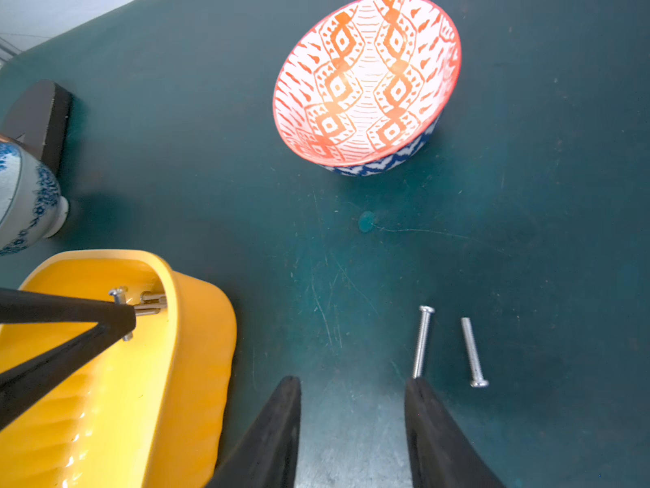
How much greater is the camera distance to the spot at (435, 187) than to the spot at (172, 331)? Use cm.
3.5
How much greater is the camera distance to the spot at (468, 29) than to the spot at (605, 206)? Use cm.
6.8
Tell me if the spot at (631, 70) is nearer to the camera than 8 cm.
no
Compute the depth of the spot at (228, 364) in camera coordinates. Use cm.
19.4
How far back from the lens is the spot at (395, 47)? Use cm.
19.5
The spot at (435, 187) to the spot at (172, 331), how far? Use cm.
18.0
